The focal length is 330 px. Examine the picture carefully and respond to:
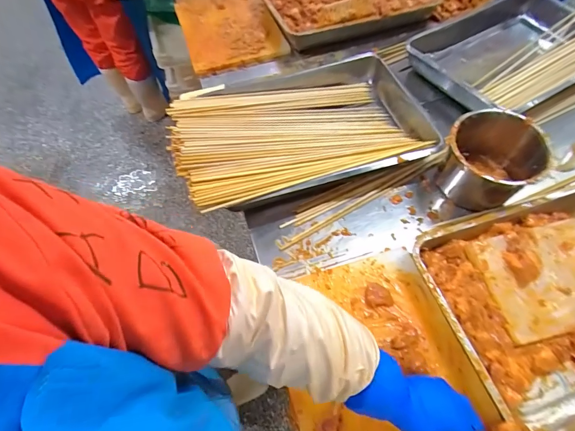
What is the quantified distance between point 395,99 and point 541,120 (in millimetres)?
338

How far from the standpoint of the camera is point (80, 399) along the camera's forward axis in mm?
173

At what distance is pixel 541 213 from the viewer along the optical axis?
0.606 m

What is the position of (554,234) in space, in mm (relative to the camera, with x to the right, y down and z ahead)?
(474, 34, 583)

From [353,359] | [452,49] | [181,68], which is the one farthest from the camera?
[181,68]

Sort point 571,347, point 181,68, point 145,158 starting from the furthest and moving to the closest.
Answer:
1. point 145,158
2. point 181,68
3. point 571,347

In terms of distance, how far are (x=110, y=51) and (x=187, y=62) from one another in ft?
1.323

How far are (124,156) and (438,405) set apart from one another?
1845 millimetres

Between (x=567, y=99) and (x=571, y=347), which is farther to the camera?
(x=567, y=99)

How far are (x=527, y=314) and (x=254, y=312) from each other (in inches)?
18.53

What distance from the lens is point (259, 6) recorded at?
3.372ft

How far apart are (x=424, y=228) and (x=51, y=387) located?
63.4 cm

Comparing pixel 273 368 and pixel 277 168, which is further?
pixel 277 168

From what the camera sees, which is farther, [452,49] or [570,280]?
[452,49]

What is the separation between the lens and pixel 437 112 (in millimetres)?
835

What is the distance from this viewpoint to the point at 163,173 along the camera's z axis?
176.5cm

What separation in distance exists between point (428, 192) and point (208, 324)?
0.588 meters

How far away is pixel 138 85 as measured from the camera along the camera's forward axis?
1.651 meters

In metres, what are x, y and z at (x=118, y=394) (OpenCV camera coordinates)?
(-0.104, 0.110, 0.202)

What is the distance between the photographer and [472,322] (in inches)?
20.62

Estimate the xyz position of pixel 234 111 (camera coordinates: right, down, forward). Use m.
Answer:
(-0.119, -0.234, 0.737)

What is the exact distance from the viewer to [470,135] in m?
0.669

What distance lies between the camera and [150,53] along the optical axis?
1.404 meters
